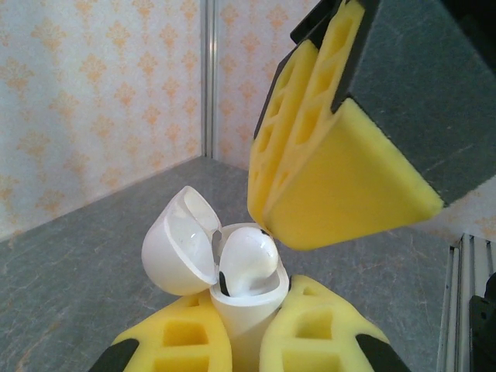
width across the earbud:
1.5 centimetres
